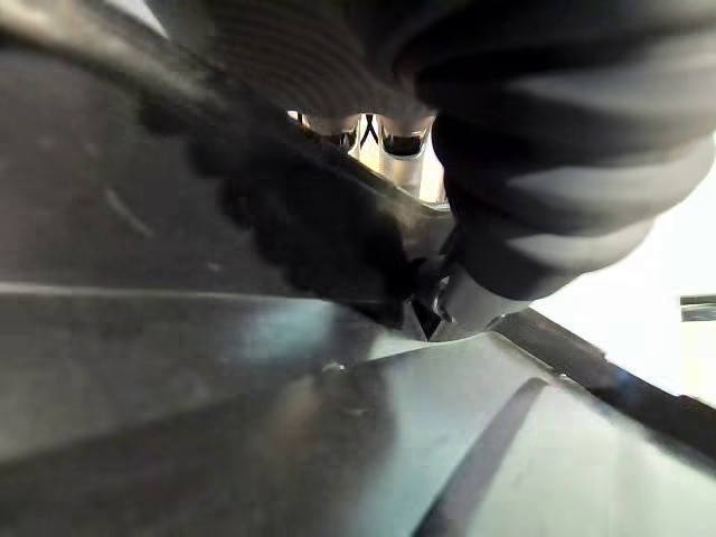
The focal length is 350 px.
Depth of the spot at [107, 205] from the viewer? 2.8 inches.
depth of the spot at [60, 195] 2.6 inches.
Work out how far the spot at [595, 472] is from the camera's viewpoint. 3.1 inches.
